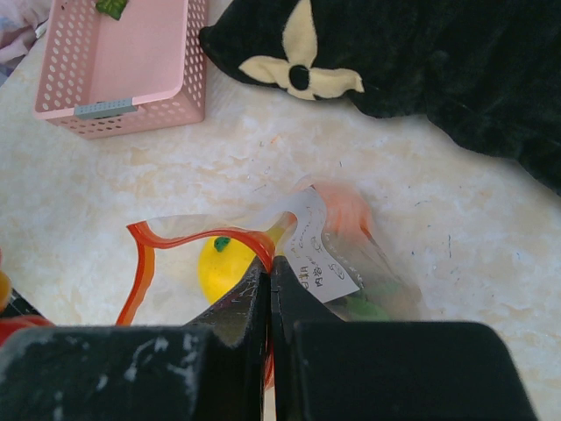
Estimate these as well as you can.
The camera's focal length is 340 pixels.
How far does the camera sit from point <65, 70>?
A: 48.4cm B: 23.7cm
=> A
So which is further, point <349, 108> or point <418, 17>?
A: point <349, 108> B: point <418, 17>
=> A
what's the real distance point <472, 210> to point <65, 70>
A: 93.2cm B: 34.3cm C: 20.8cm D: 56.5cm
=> D
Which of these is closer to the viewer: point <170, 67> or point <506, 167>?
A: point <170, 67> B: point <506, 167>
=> B
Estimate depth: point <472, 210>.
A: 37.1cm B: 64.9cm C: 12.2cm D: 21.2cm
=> A
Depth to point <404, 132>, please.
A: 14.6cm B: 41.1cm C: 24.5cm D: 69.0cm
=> B
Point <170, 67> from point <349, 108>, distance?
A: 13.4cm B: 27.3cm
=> B
